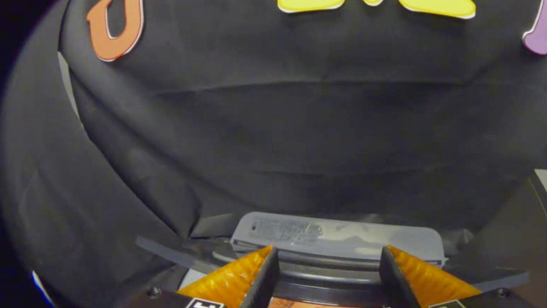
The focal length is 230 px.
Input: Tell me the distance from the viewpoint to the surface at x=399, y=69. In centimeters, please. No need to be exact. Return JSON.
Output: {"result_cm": 37}
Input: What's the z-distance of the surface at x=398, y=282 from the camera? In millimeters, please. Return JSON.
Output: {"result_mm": 87}
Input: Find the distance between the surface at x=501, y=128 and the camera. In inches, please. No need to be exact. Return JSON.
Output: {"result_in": 15}
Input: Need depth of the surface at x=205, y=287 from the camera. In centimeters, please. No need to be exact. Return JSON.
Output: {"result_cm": 10}
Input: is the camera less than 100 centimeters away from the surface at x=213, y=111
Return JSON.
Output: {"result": true}
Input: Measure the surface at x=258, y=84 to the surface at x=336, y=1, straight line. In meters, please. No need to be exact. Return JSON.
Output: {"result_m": 0.26}
